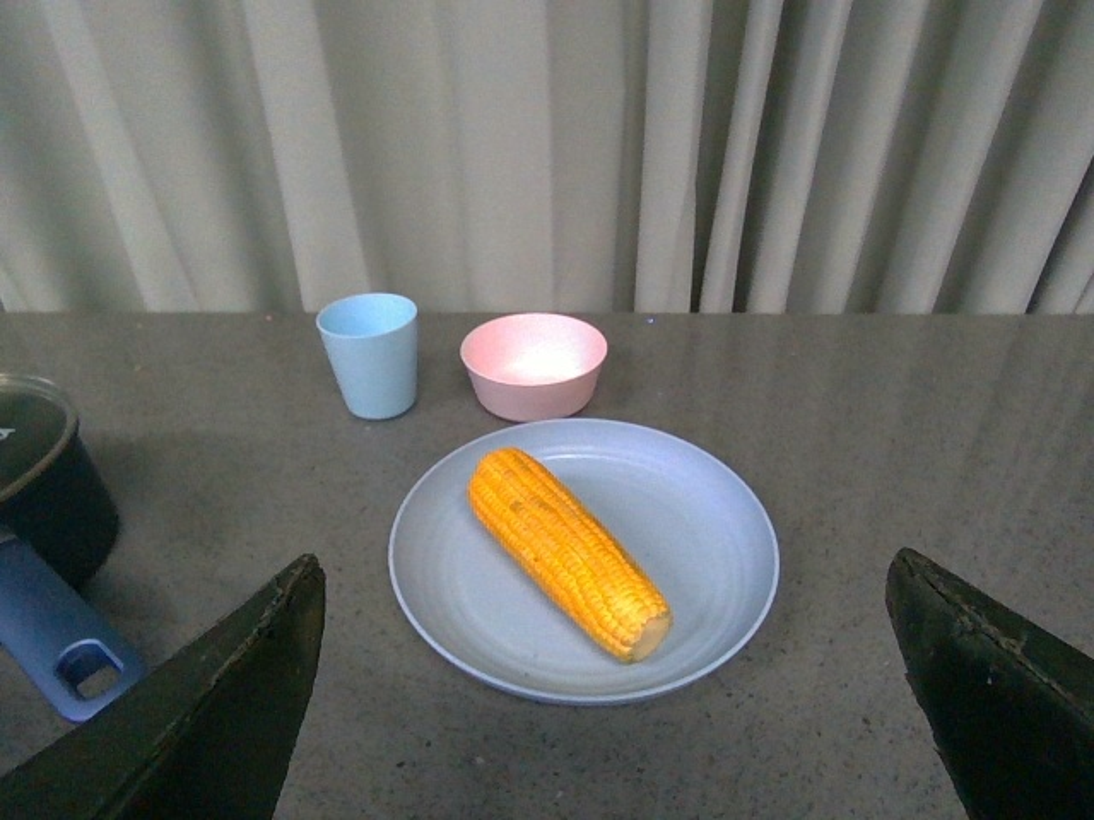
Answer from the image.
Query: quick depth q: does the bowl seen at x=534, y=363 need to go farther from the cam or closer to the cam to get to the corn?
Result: Closer
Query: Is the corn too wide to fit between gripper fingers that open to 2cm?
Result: Yep
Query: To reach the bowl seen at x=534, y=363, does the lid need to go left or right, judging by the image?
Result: Right
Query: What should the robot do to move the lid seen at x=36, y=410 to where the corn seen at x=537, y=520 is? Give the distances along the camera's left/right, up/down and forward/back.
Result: 32.7cm to the right / 6.2cm down / 5.4cm back
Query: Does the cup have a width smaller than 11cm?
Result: Yep
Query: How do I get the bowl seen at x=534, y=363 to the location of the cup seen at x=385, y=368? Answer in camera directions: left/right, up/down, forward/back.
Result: 11.1cm to the left / 1.0cm down / 8.4cm back
